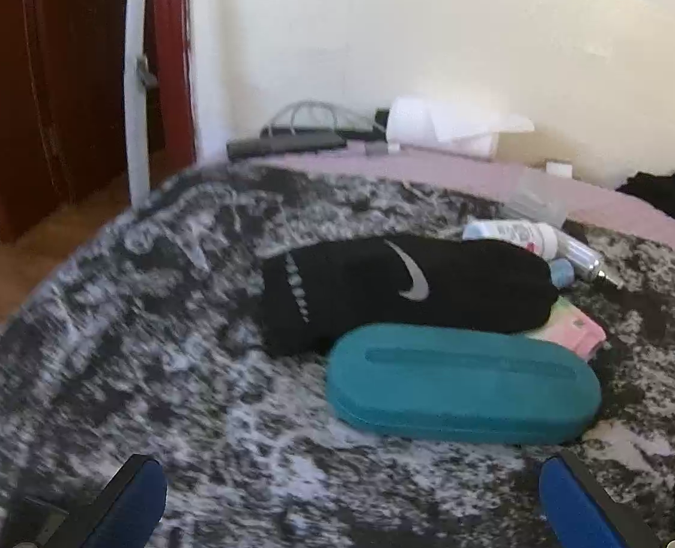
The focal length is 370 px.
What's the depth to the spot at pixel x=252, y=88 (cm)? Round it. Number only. 65
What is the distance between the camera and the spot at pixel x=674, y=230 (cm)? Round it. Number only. 39
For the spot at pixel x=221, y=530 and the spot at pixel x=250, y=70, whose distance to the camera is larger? spot at pixel x=250, y=70
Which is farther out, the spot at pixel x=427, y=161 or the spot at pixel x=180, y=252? spot at pixel x=427, y=161
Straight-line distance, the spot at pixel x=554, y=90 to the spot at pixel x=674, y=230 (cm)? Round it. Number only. 27
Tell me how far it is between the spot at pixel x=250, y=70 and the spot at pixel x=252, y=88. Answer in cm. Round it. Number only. 3
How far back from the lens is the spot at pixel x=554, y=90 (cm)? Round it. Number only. 52
